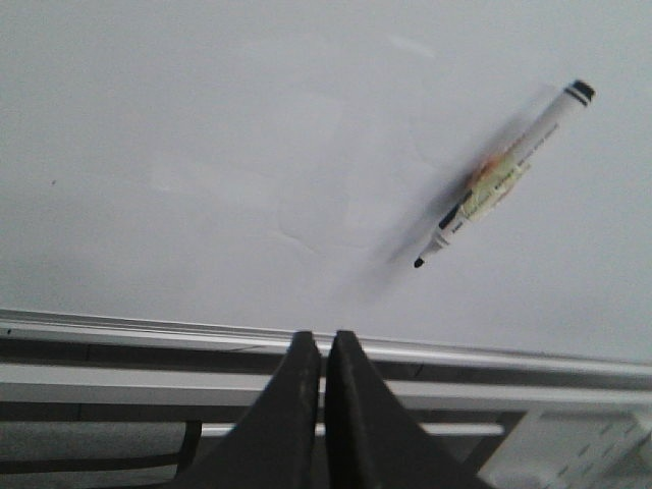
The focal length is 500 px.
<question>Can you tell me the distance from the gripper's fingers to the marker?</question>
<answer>20.0 centimeters</answer>
